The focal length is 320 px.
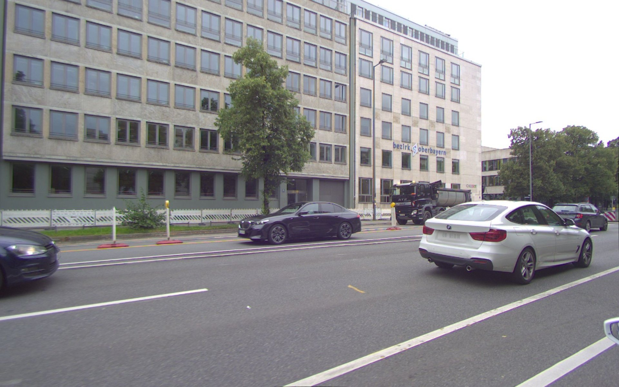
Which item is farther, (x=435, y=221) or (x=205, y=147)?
(x=205, y=147)

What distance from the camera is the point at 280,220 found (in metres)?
11.2

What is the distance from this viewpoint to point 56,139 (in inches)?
793

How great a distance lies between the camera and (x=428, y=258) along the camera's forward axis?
5.34m

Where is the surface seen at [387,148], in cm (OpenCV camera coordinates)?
(840, -506, 3511)

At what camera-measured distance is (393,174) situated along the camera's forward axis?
3550 centimetres

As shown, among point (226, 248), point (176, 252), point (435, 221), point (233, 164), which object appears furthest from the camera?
point (233, 164)

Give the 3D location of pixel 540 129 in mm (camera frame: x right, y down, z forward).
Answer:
(48046, -13430, 66768)

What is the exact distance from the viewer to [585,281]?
5.92 meters

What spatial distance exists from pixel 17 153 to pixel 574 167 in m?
83.7

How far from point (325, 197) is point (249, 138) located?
13721mm

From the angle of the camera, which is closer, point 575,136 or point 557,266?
point 557,266

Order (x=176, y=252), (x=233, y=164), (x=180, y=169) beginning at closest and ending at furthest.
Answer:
(x=176, y=252), (x=180, y=169), (x=233, y=164)

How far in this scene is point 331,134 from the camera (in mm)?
31156

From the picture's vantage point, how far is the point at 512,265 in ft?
18.5

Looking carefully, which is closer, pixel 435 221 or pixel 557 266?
pixel 435 221

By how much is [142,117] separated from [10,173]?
8.25m

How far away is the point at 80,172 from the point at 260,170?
12.1m

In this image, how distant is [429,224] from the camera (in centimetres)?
543

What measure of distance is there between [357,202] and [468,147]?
20.3 m

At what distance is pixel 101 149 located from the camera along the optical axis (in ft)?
70.1

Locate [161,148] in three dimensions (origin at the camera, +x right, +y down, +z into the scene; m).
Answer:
(-11.02, -3.31, 23.32)

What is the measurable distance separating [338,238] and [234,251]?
482 centimetres
